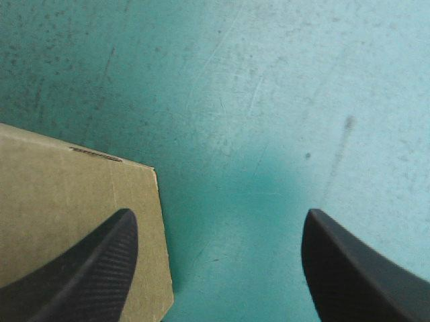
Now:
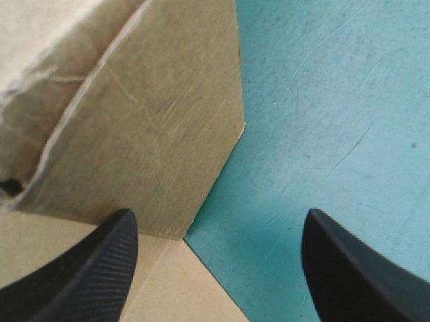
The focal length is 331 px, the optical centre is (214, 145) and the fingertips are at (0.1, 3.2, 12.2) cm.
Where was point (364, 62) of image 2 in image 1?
[248, 79]
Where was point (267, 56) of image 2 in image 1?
[157, 93]
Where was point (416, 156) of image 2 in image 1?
[312, 166]
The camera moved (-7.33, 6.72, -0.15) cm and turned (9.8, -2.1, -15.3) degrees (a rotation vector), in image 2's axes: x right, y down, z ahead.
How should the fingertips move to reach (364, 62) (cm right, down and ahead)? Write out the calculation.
Match in image 1: (248, 79)
Lens distortion: small
With the camera's turn undone = (248, 79) rotated by (-9.8, 2.1, 15.3) degrees = (268, 148)
Shift in x = 268 - 364 = -96 px
Pixels from centre = 268 - 214 = 54 px
Depth = (focal length * move right - pixels from centre * move ahead) / shift = (331 * (-7.33) - 54 * (-0.15)) / (-96) = (-2426.23 - (-8.1)) / (-96) = -2418.13 / (-96) = 25.2 cm
Right of the camera = (x - centre x) * depth / focal length = (364 - 214) * 25.2 / 331 = 11.4 cm
Down from the camera = (y - centre y) * depth / focal length = (62 - 145) * 25.2 / 331 = -6.3 cm
From the fingertips = (right, down, depth) - fingertips = (11.4, -6.3, 25.2) - (0.1, 3.2, 12.2) = (11.3, -9.5, 13.0) cm
If I closed now, would that point be between the fingertips? no
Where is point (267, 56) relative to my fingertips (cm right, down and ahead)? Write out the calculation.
Match in image 1: (157, 93)
Lens distortion: small
With the camera's turn undone = (157, 93) rotated by (-9.8, 2.1, 15.3) degrees = (178, 138)
Shift in x = 178 - 267 = -89 px
Pixels from centre = 178 - 214 = -36 px
Depth = (focal length * move right - pixels from centre * move ahead) / shift = (331 * (-7.33) - (-36) * (-0.15)) / (-89) = (-2426.23 - 5.4) / (-89) = -2431.63 / (-89) = 27.3 cm
Right of the camera = (x - centre x) * depth / focal length = (267 - 214) * 27.3 / 331 = 4.4 cm
Down from the camera = (y - centre y) * depth / focal length = (56 - 145) * 27.3 / 331 = -7.3 cm
From the fingertips = (right, down, depth) - fingertips = (4.4, -7.3, 27.3) - (0.1, 3.2, 12.2) = (4.3, -10.5, 15.1) cm
If I closed now, would that point be between the fingertips? no
